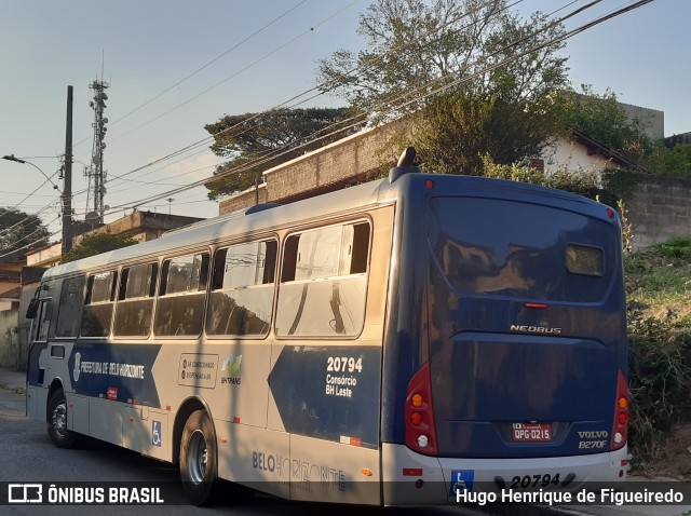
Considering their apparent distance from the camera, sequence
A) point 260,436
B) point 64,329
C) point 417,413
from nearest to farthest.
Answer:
point 417,413 < point 260,436 < point 64,329

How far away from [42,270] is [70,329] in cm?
2834

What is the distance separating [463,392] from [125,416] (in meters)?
5.88

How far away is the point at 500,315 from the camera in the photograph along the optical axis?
6.82m

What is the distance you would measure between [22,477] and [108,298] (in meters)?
2.77

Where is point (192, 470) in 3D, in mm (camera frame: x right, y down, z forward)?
(-1621, 2252, 9180)

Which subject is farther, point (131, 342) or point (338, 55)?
point (338, 55)

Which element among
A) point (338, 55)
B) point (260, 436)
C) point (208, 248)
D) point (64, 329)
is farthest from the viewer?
point (338, 55)

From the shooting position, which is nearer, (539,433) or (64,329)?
(539,433)

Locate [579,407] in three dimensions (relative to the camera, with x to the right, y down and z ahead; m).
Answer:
(1.93, 1.24, 7.15)

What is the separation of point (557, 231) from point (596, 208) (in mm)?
643

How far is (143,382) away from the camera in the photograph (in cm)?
1059

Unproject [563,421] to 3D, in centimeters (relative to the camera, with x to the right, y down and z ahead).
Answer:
(177, 133, 703)

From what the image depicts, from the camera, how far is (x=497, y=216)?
23.2ft

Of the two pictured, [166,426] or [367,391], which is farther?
[166,426]

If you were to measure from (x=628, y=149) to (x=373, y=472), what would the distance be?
22.4 metres

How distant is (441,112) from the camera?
19688mm

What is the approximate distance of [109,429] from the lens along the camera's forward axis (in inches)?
454

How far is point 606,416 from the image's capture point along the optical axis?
7.31m

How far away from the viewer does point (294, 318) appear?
7738 mm

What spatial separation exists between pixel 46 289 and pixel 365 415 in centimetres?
988

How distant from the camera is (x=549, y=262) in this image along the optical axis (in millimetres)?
7199

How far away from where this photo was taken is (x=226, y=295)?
9.00m
